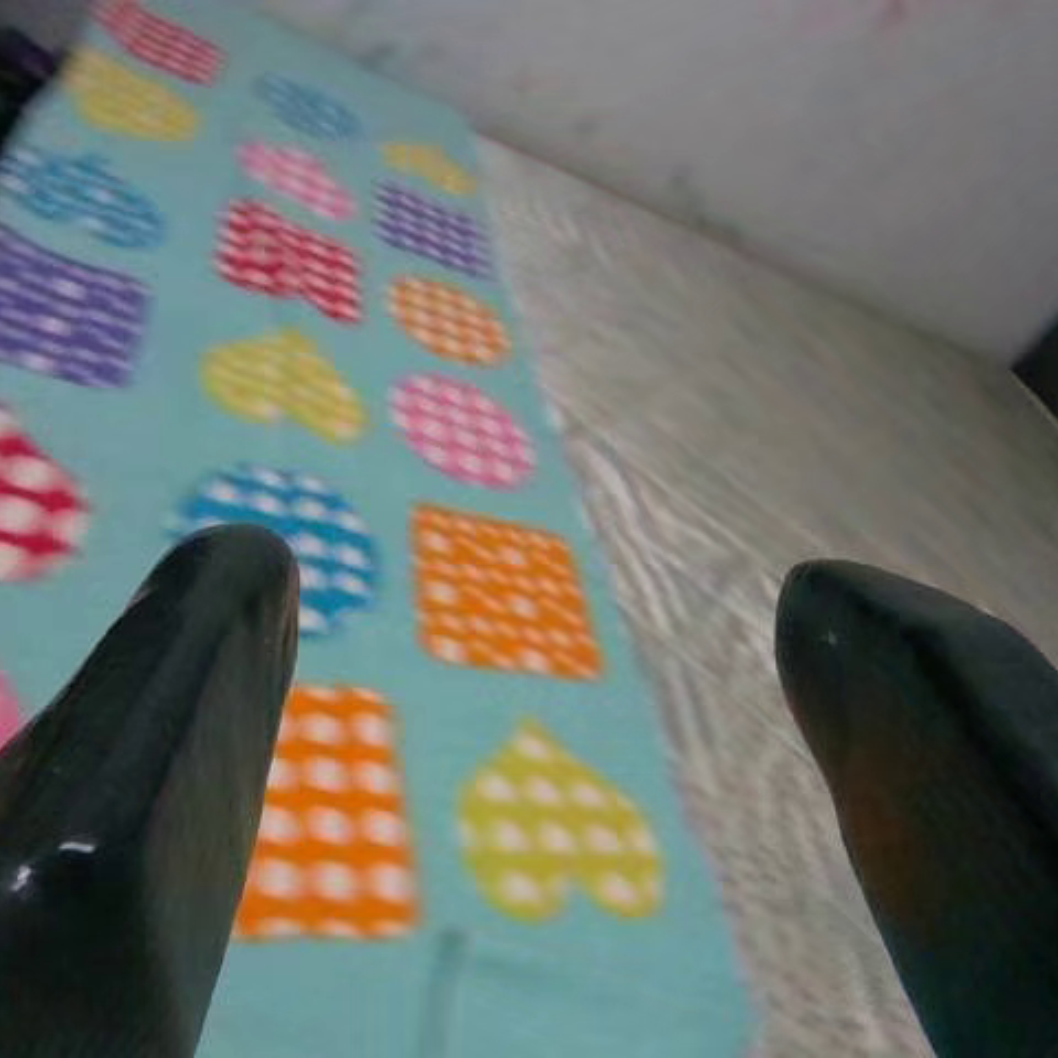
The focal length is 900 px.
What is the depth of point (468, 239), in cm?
99.6
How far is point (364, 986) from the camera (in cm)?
39.5
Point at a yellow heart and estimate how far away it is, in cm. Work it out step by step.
Pixel: (547, 825)
Opposite edges: (476, 772), (631, 916)
Apparent span = √((631 − 476)² + (916 − 772)²) = 212 px
Real span ≈ 11.3 cm
Distance from the camera = focal length × real span ÷ apparent span = 900 × 11.3 ÷ 212 = 48.0 cm
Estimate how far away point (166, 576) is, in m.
0.09
